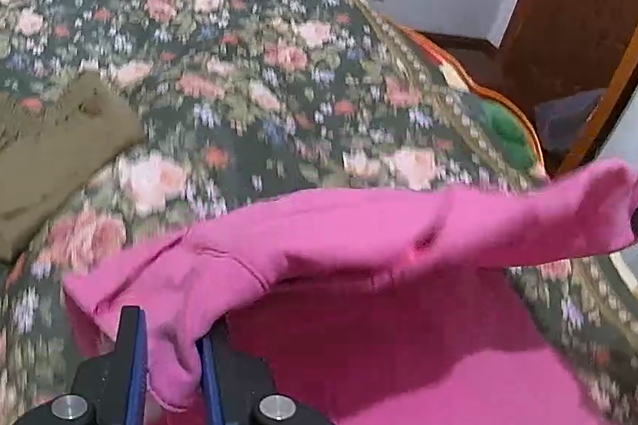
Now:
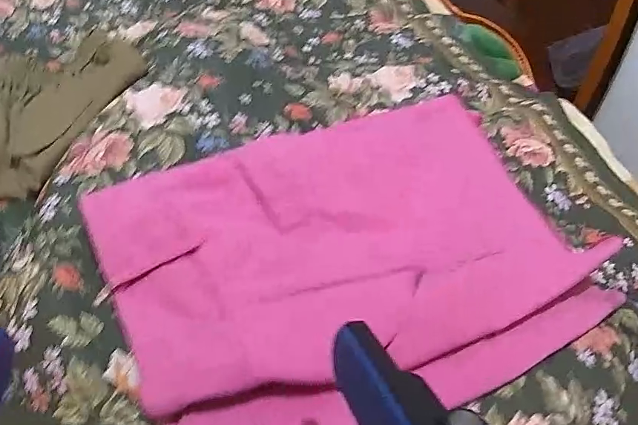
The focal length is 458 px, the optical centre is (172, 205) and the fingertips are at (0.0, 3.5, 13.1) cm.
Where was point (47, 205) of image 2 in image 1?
[24, 304]
